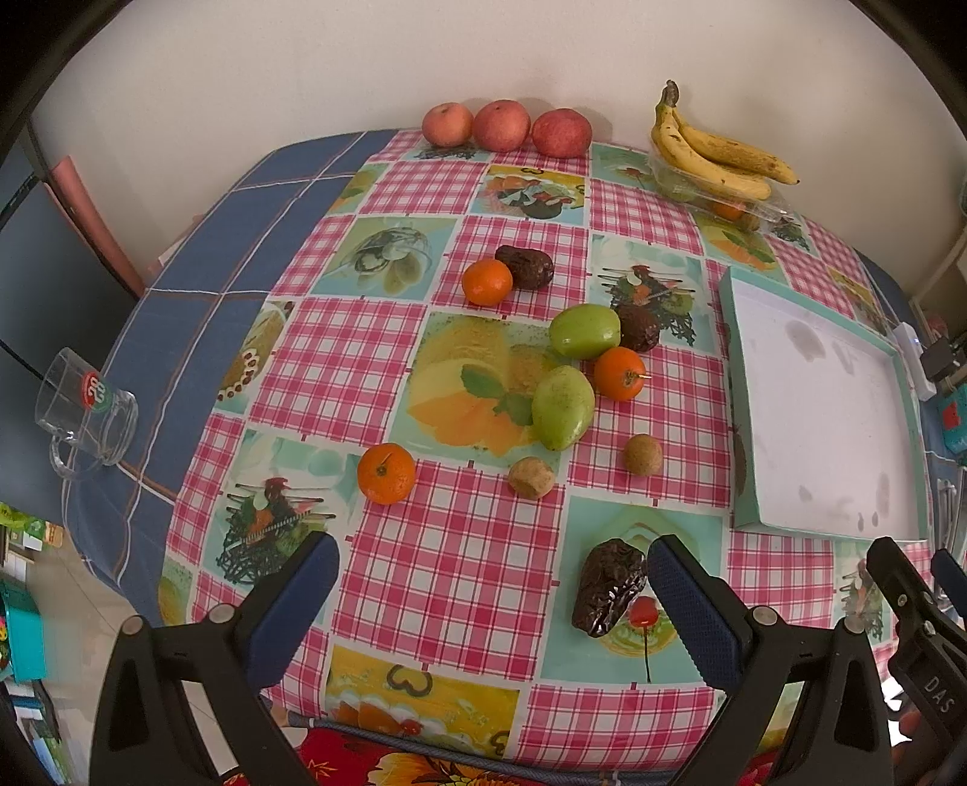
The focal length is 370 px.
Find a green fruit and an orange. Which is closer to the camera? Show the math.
Green fruit: pixel (582, 331), depth ≈ 23.6 cm
Orange: pixel (387, 470), depth ≈ 20.5 cm
Depths: 20.5 < 23.6
Closer: orange
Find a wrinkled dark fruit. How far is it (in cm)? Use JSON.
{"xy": [612, 574], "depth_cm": 17.8}
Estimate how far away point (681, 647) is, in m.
0.178
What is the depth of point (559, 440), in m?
0.213
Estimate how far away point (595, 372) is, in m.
0.239
